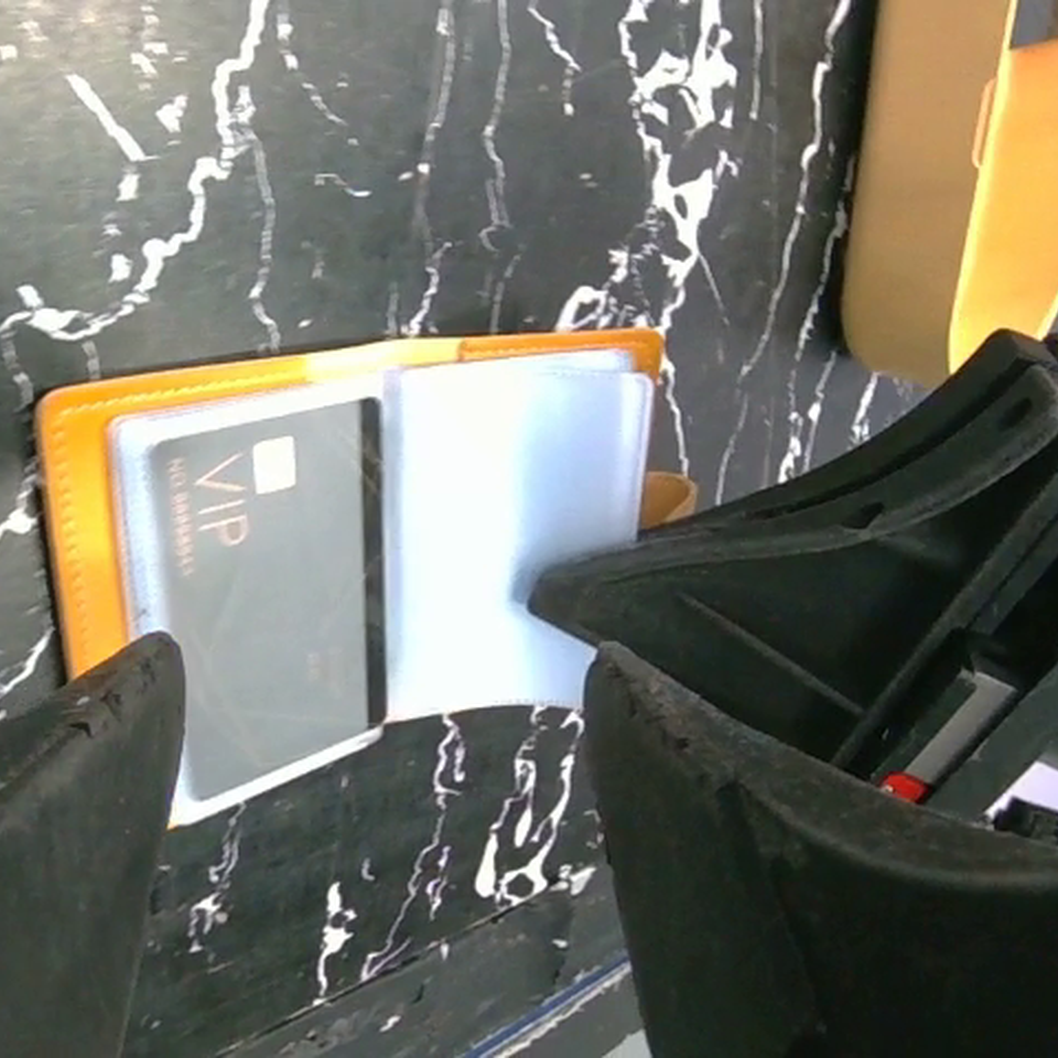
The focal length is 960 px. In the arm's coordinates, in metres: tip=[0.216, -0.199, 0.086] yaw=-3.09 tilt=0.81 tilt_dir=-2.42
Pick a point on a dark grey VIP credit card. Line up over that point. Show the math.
Dark grey VIP credit card: pixel (272, 574)
Spot straight below the gripper: (191, 533)
Error right in the image ≈ 0.017 m
Error up in the image ≈ -0.014 m
Image right, in the arm's axes = (cos(yaw), sin(yaw)) = (cos(-3.09), sin(-3.09)) = (-0.999, -0.052)
Image up, in the arm's axes = (-sin(yaw), cos(yaw)) = (0.052, -0.999)
Move = error right × image right + error up × image up = 0.017 × (-0.999, -0.052) + (-0.014) × (0.052, -0.999) = (-0.018, 0.013) m
New position = tip + move = (0.216, -0.199) + (-0.018, 0.013) = (0.198, -0.186) m
Length of the move = √((-0.018)² + 0.013²) = 0.022 m
Lined up to begin with (within 0.02 m)? 0.022 ≥ 0.02, so no
